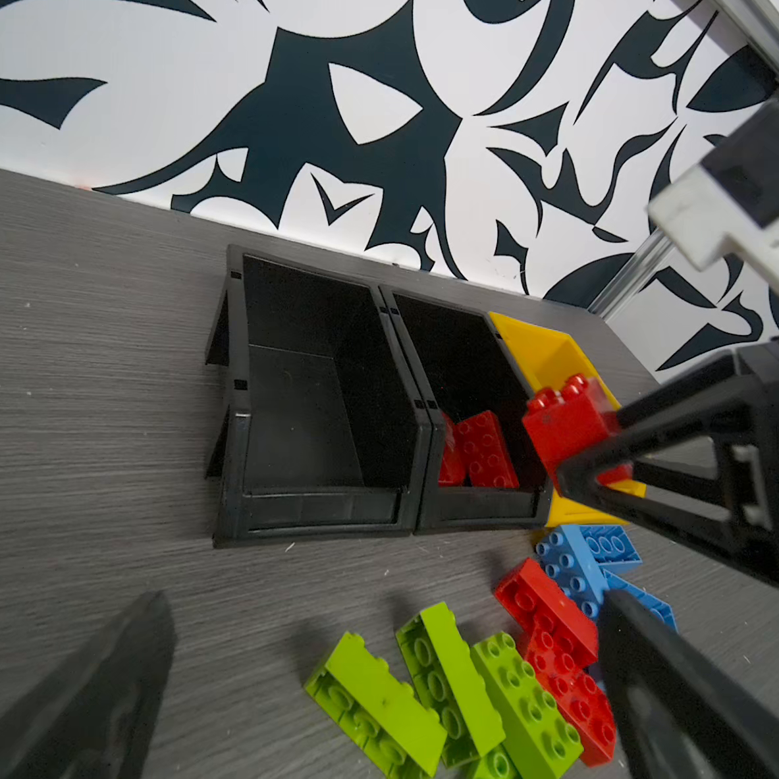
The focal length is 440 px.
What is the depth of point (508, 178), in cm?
61.5
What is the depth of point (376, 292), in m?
0.358
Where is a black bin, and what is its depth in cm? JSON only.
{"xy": [321, 448], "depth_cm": 33.3}
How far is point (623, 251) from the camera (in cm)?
79.0
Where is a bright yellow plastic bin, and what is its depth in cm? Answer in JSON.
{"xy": [550, 357], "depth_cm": 48.7}
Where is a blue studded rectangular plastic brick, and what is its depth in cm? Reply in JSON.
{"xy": [563, 552], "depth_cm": 33.6}
